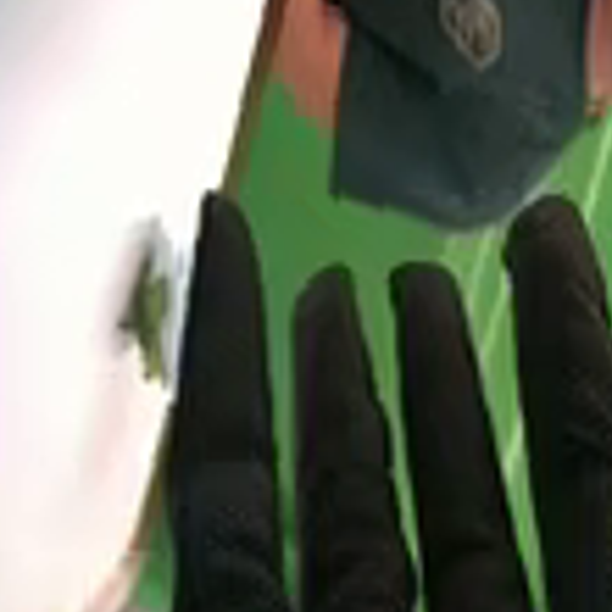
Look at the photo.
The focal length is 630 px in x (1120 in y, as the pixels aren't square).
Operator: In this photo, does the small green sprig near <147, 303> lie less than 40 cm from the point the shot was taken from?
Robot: yes
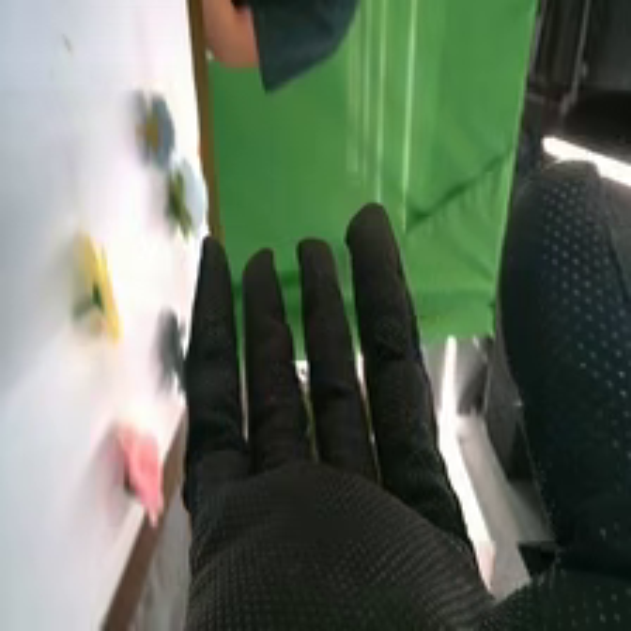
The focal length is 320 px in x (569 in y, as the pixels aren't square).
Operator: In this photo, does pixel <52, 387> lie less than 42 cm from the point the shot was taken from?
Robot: yes
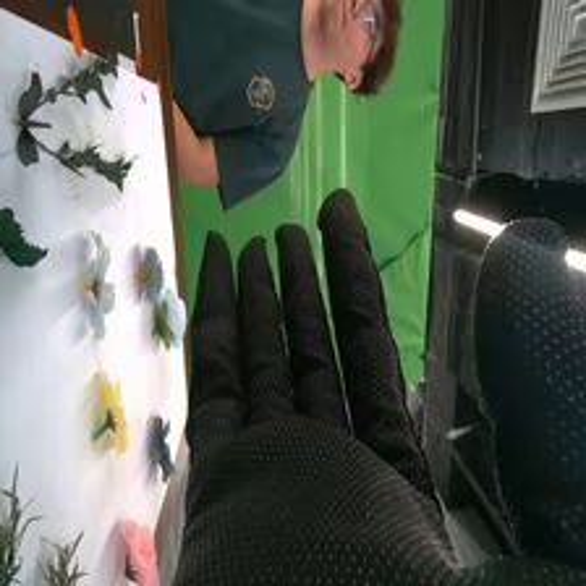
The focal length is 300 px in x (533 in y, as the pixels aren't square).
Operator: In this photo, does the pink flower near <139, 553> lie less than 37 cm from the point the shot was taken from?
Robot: yes
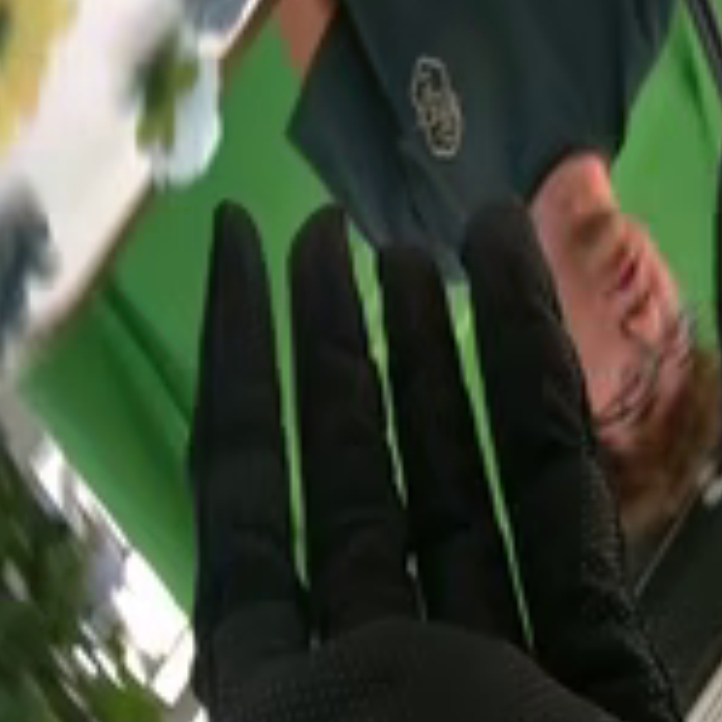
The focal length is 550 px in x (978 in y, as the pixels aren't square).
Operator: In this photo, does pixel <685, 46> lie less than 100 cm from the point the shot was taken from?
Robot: no
